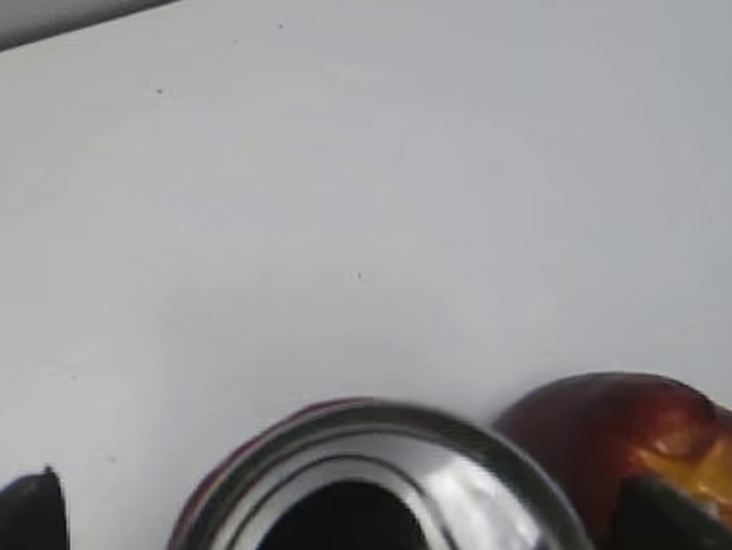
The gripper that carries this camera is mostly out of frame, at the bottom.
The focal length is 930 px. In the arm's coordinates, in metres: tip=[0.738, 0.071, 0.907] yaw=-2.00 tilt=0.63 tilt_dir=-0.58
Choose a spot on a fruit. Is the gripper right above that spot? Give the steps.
Fruit: pixel (598, 429)
Where the gripper would land: (330, 540)
Offset right in the image ≈ 0.067 m
Offset up in the image ≈ 0.024 m
Image right, in the arm's axes = (cos(yaw), sin(yaw)) = (cos(-2.00), sin(-2.00)) = (-0.416, -0.909)
Image up, in the arm's axes = (-sin(yaw), cos(yaw)) = (0.909, -0.416)
Move = offset right × image right + offset up × image up = 0.067 × (-0.416, -0.909) + 0.024 × (0.909, -0.416) = (-0.006, -0.071) m
Target = tip + move = (0.738, 0.071) + (-0.006, -0.071) = (0.732, 0.000) m
Distance to move = √((-0.006)² + (-0.071)²) = 0.071 m
Lined up (within 0.02 m)? 0.071 ≥ 0.02, so no
